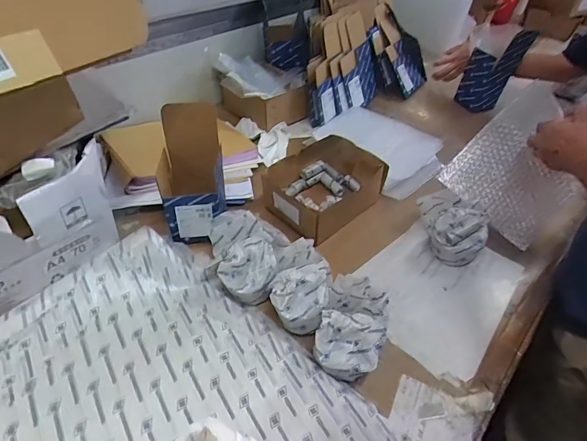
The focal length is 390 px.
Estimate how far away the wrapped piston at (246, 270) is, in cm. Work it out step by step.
Edges: (251, 236), (251, 305)
Real size ≈ 10.9 cm
Size in pixels = 305 - 236 = 69 px
Distance = focal length × real size / size in pixels = 390 × 10.9 / 69 = 61.6 cm
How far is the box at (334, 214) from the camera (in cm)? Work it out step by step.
Edges: (280, 218), (369, 152)
Real size ≈ 22.6 cm
Size in pixels = √((369 - 280)² + (218 - 152)²) = 111 px
Distance = focal length × real size / size in pixels = 390 × 22.6 / 111 = 79.4 cm
